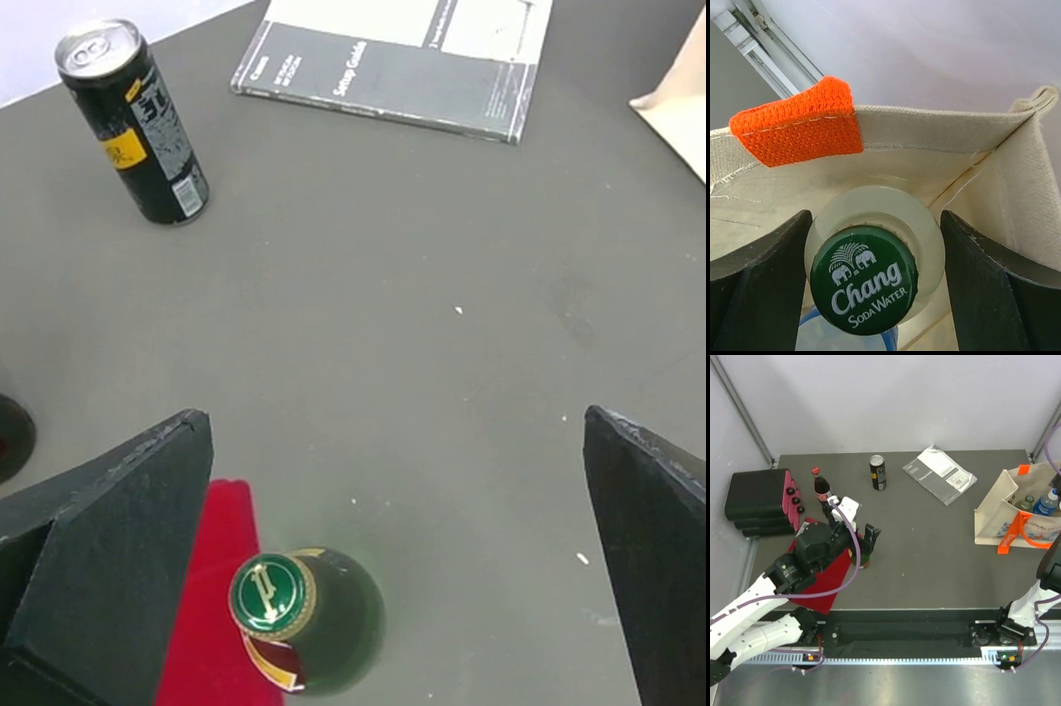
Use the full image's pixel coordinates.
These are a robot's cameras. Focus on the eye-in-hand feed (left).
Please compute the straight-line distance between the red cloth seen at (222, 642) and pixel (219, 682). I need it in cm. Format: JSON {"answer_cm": 2.1}
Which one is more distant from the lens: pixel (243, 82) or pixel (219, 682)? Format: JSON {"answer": "pixel (243, 82)"}
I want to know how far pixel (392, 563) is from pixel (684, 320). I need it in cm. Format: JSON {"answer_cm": 26.6}
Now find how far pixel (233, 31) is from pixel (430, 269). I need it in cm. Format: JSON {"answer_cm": 32.6}
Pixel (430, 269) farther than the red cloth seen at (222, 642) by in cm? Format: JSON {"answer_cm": 10.5}
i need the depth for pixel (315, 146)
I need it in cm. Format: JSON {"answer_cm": 55.2}
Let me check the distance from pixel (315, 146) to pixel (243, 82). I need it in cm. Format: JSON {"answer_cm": 9.7}
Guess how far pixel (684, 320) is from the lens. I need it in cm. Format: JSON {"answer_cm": 45.6}
